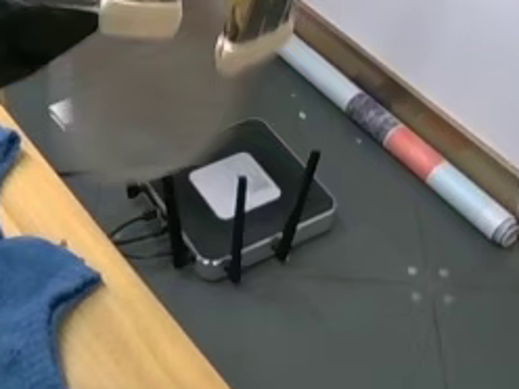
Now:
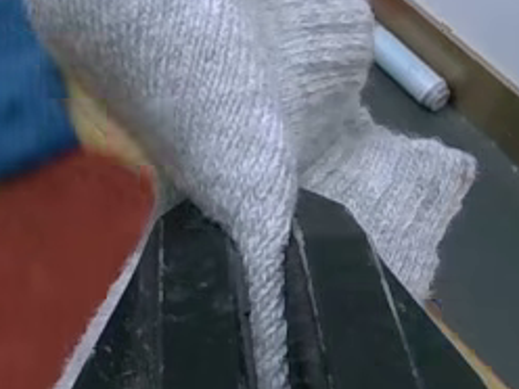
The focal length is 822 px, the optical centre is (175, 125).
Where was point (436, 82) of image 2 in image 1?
[505, 218]
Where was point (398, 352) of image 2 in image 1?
on the gripper
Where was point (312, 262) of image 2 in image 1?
on the gripper
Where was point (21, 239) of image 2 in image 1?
out of view
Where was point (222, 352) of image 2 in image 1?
on the gripper
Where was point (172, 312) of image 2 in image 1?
on the gripper
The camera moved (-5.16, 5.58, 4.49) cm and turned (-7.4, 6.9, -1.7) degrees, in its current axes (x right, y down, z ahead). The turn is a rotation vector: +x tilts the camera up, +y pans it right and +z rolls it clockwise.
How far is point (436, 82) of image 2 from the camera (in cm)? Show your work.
Same point in image 1: (505, 218)
Lens distortion: small
Corrected for the turn = (505, 218) rotated by (7.4, -6.9, 1.7) degrees = (392, 118)
Shift in x = 392 − 436 = -44 px
Pixels from centre = 392 − 175 = 217 px
Depth = (focal length × move right − pixels from centre × move ahead) ÷ shift = (822 × (-5.16) − 217 × 4.49) ÷ (-44) = (-4241.52 − 974.33) ÷ (-44) = -5215.85 ÷ (-44) = 118.5 cm
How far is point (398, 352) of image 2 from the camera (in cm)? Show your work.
Same point in image 1: it moves with the camera, so can't triangulate
Depth ≈ 6.6 cm
